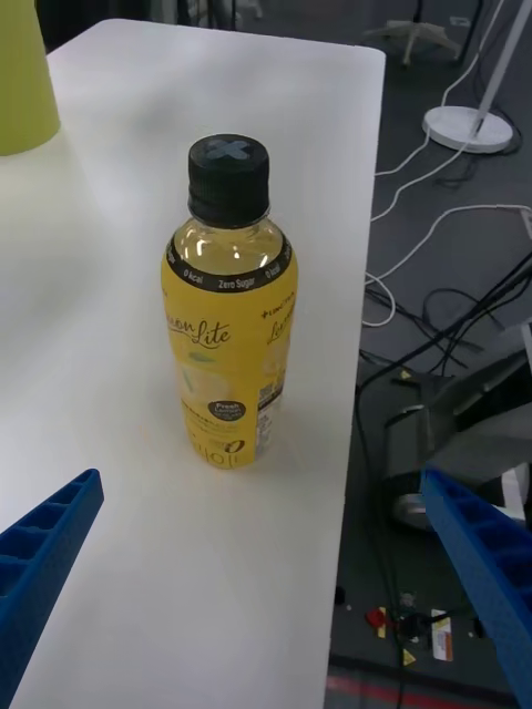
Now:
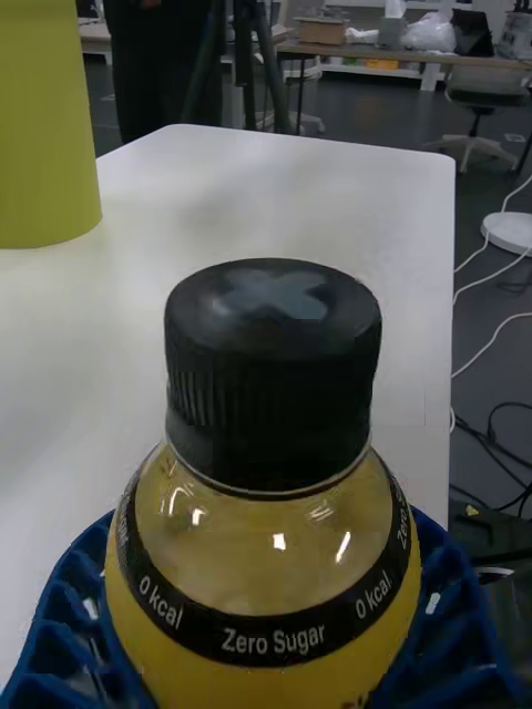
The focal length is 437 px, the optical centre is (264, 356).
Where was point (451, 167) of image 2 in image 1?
[381, 61]
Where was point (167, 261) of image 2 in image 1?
[130, 162]
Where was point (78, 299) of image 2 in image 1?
[58, 198]
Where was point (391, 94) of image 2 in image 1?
out of view
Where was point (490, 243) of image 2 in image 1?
[431, 139]
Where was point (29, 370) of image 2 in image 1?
[34, 255]
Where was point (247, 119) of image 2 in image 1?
[179, 5]
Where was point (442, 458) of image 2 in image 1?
[356, 292]
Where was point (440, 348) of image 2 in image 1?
[359, 219]
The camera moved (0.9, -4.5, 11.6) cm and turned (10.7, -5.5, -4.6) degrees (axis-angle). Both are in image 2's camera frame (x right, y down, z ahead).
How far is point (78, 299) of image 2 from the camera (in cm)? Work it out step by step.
Match in image 1: (58, 198)
Lens distortion: small
Without the rotation = (58, 198) rotated by (-10.7, 5.5, 4.6) degrees = (125, 277)
Shift in x = 125 - 78 = 47 px
Pixels from centre = 125 - 264 = -139 px
Depth = (focal length × move right - pixels from centre × move ahead) / shift = (437 × 0.9 - (-139) × 11.6) / 47 = (393.3 - (-1612.4)) / 47 = 2005.7 / 47 = 42.7 cm
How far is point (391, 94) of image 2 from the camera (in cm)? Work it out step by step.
Match in image 1: out of view, so can't triangulate
Depth ≈ 519.8 cm
